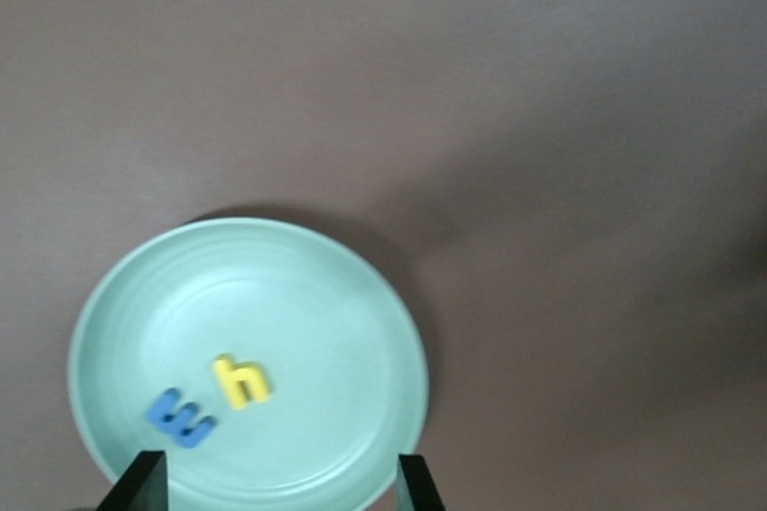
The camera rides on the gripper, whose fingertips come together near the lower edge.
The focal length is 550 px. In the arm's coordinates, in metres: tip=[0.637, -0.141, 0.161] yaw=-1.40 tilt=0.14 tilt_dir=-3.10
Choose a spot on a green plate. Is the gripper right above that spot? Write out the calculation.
Green plate: at (326, 293)
Spot straight below the gripper: (303, 328)
Error right in the image: about 0.014 m
Error up in the image: about 0.021 m
Image right, in the arm's axes = (cos(yaw), sin(yaw)) = (cos(-1.40), sin(-1.40)) = (0.170, -0.985)
Image up, in the arm's axes = (-sin(yaw), cos(yaw)) = (0.985, 0.170)
Move = error right * image right + error up * image up = 0.014 * (0.170, -0.985) + 0.021 * (0.985, 0.170) = (0.023, -0.010) m
Goal = tip + move = (0.637, -0.141) + (0.023, -0.010) = (0.660, -0.151) m
Length of the move = sqrt(0.023^2 + (-0.010)^2) = 0.025 m
Lined up (within 0.02 m)? 0.025 >= 0.02, so no
